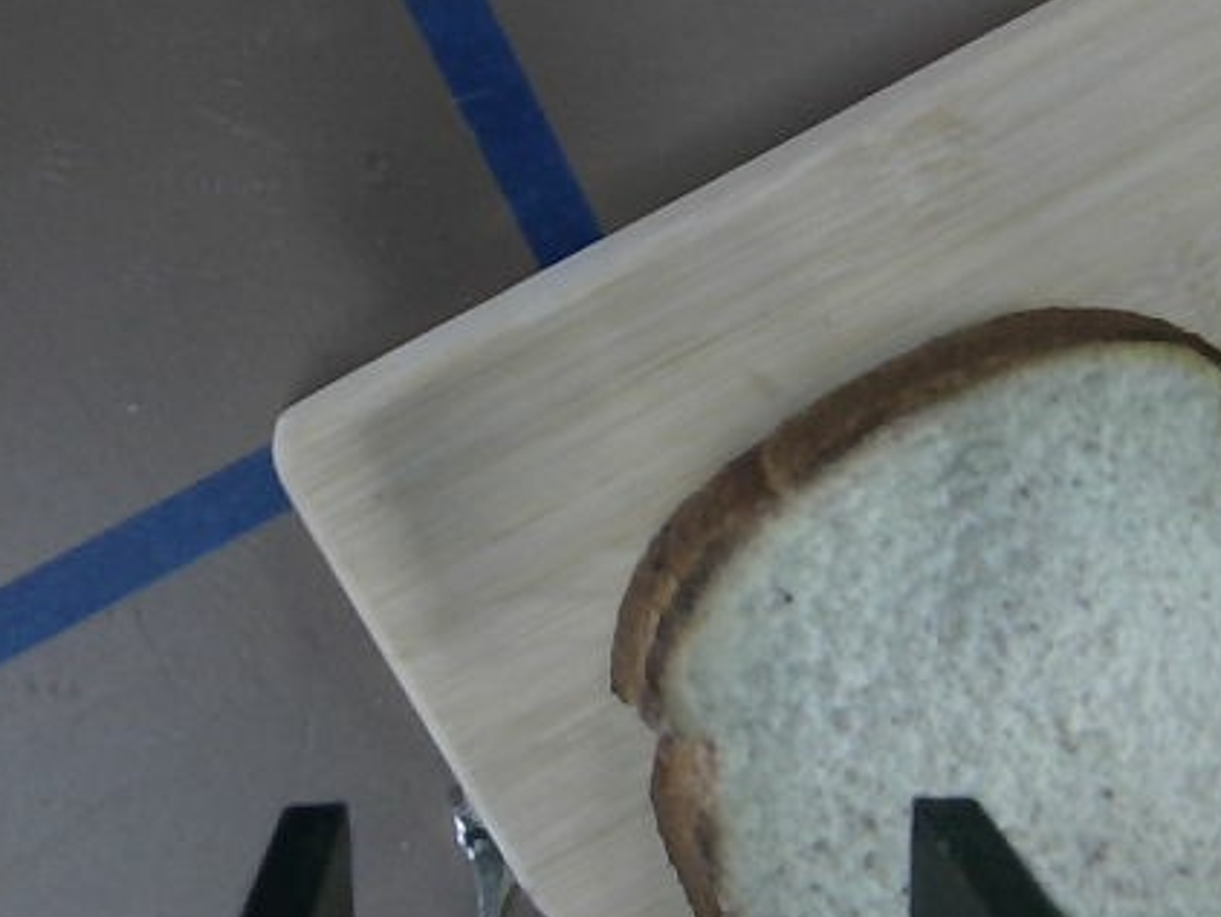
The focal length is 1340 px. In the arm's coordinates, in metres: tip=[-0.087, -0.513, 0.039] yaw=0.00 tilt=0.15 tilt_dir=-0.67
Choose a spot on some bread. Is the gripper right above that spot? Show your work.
Bread: at (1019, 574)
Spot straight below the gripper: (585, 751)
Offset right in the picture: about 0.057 m
Offset up in the picture: about 0.029 m
Picture right, in the arm's axes = (cos(yaw), sin(yaw)) = (cos(0.00), sin(0.00)) = (1.000, 0.000)
Picture up, in the arm's axes = (-sin(yaw), cos(yaw)) = (0.000, 1.000)
Move = offset right * picture right + offset up * picture up = 0.057 * (1.000, 0.000) + 0.029 * (0.000, 1.000) = (0.057, 0.029) m
New position = tip + move = (-0.087, -0.513) + (0.057, 0.029) = (-0.030, -0.484) m
Distance to move = sqrt(0.057^2 + 0.029^2) = 0.064 m
Lined up (within 0.02 m)? 0.064 >= 0.02, so no
